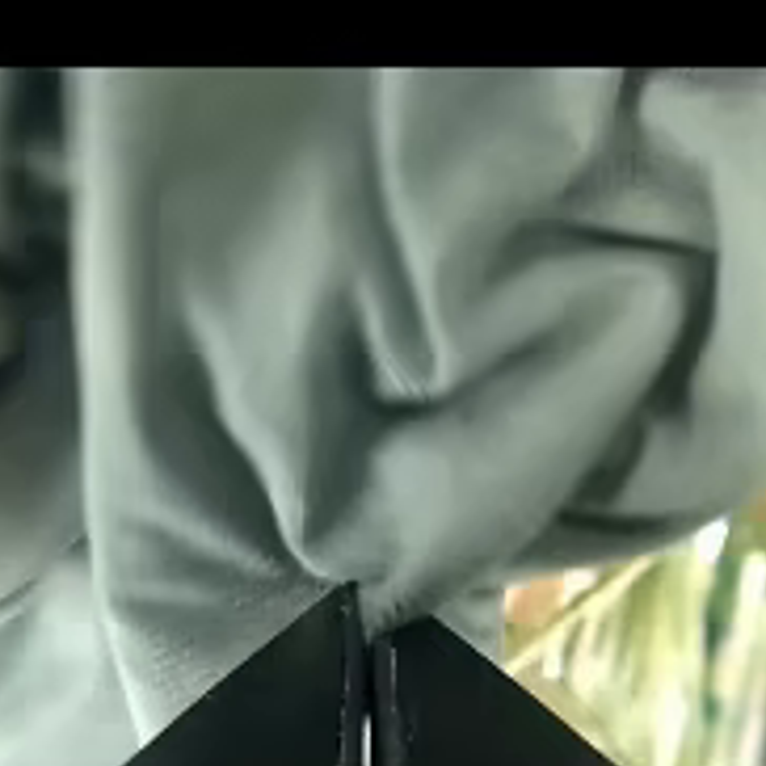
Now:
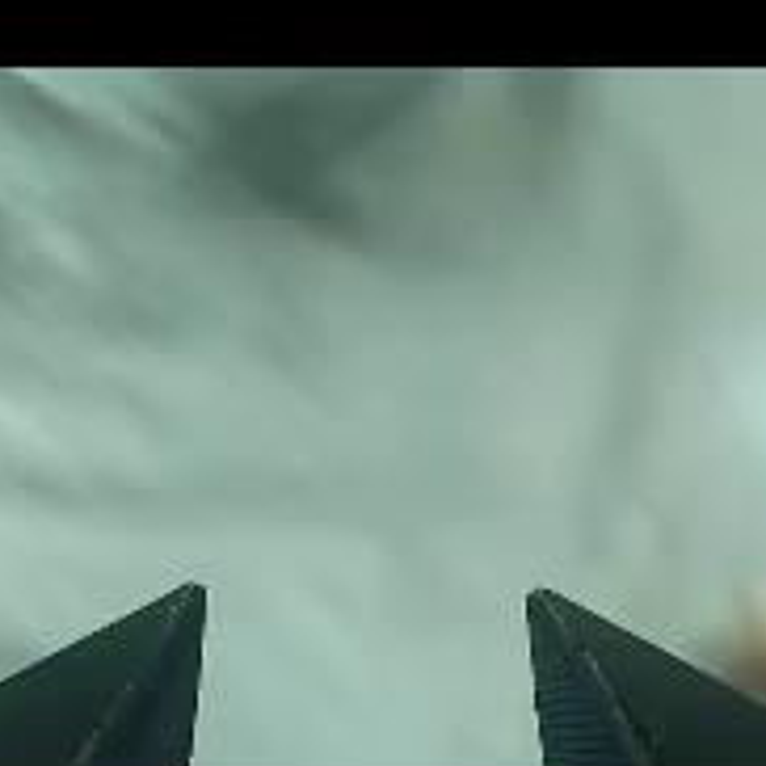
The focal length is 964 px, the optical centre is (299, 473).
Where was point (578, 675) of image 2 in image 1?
on the gripper
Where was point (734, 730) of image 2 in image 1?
on the gripper
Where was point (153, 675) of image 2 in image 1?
on the gripper
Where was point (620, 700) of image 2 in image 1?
on the gripper
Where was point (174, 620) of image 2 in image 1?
on the gripper
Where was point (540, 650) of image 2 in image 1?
on the gripper
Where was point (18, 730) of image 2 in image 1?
on the gripper
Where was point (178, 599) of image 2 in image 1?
on the gripper
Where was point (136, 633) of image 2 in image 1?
on the gripper
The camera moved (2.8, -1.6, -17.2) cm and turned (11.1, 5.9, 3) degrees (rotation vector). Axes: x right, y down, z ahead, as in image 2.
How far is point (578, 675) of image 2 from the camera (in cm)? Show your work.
In image 1: it moves with the camera, so can't triangulate
Depth by eye ≈ 13.7 cm
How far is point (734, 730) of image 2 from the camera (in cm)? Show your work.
In image 1: it moves with the camera, so can't triangulate
Depth by eye ≈ 10.8 cm
